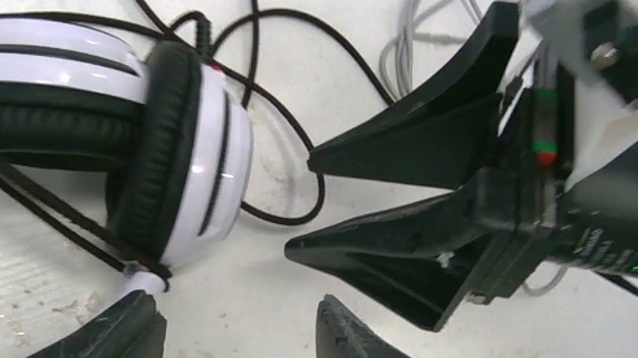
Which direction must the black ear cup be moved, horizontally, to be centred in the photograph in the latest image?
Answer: Right
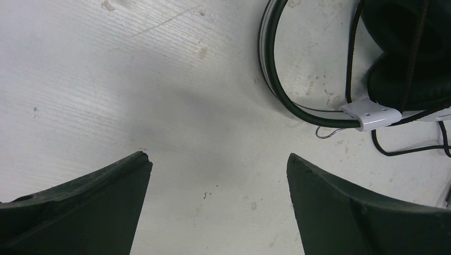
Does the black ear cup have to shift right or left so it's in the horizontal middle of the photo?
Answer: Left
